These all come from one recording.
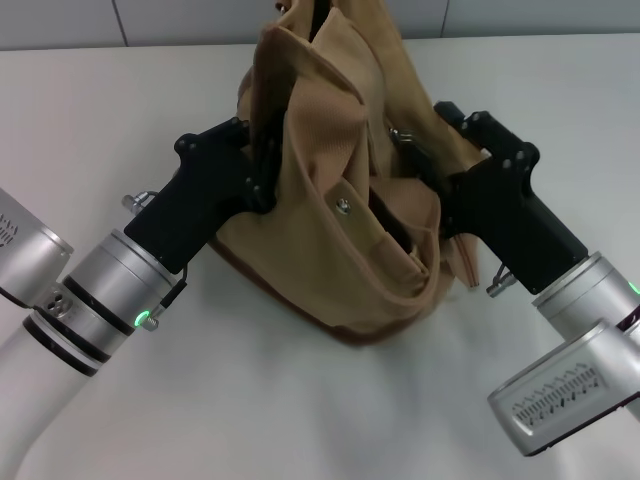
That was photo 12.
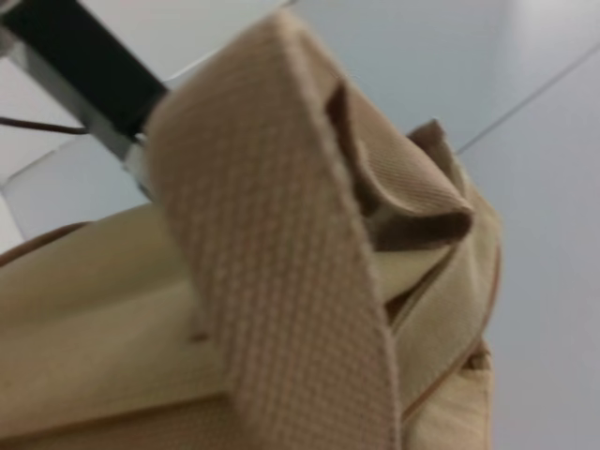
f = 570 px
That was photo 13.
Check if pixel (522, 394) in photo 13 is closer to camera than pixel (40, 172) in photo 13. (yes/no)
Yes
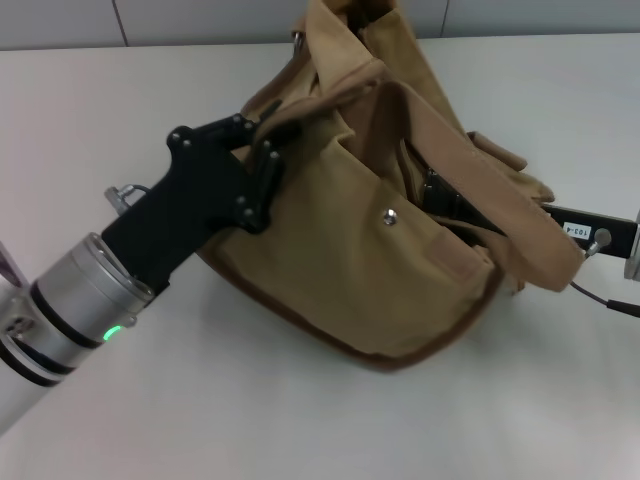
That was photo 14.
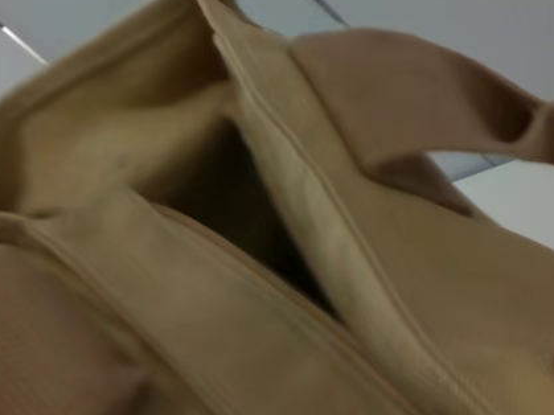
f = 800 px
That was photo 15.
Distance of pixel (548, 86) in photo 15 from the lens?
0.559 m
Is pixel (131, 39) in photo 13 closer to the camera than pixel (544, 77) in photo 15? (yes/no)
No
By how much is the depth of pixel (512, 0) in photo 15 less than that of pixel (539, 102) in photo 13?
0.161 m
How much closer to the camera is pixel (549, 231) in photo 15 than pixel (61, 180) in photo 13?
0.218 m
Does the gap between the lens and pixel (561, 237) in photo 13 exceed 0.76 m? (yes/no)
No
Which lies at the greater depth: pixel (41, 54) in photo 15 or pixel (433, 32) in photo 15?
Pixel (41, 54) in photo 15
